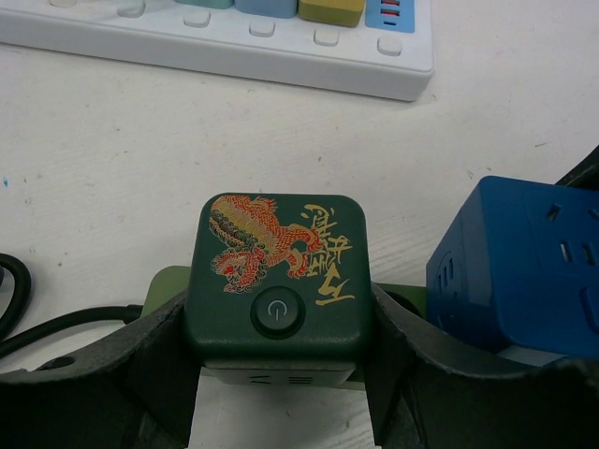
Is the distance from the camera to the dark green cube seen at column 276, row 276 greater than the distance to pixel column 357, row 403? no
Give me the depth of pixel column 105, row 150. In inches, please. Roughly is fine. 9 in
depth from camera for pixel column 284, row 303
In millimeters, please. 105 mm
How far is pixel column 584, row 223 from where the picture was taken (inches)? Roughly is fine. 4 in
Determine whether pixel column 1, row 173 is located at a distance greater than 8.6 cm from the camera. yes
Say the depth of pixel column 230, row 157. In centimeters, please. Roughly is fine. 23 cm
